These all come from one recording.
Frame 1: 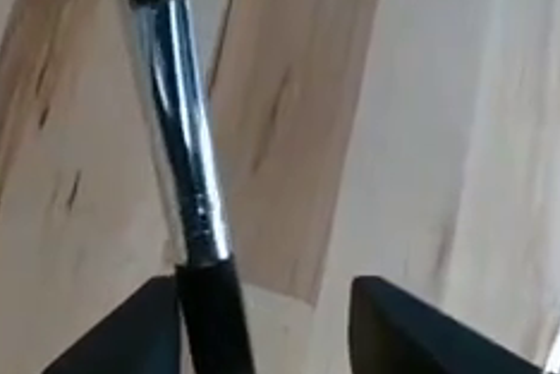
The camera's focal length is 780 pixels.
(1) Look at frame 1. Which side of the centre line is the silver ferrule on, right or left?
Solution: left
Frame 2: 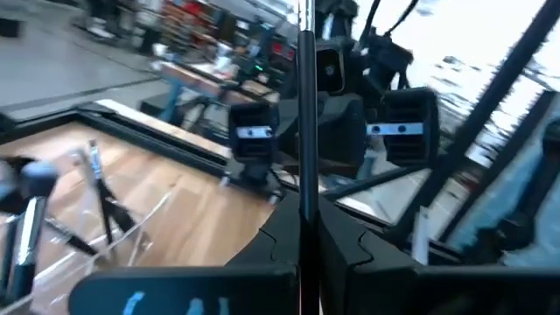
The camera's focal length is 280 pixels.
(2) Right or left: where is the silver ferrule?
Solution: left
